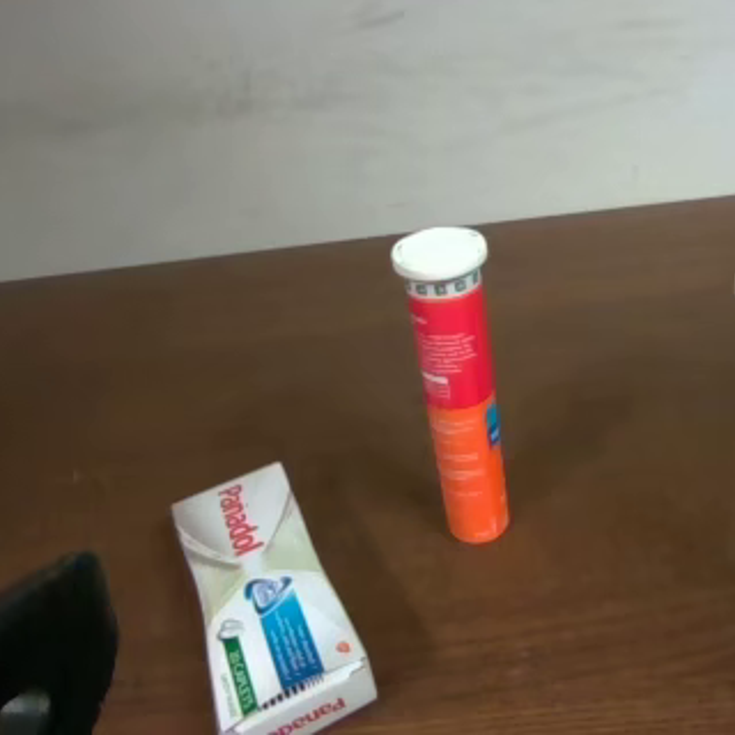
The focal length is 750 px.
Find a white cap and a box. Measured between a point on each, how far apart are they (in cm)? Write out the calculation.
White cap: pixel (439, 253), depth ~ 26.7 cm
Box: pixel (285, 653), depth ~ 25.0 cm
Gap across the image ~ 14.5 cm
Depth gap = 26.7 - 25.0 = 1.7 cm
Total distance = sqrt(gap across the image**2 + depth gap**2) = sqrt(14.5**2 + 1.7**2) = 14.6 cm
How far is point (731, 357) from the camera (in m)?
0.43
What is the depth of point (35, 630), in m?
0.08
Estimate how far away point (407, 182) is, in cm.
62.1
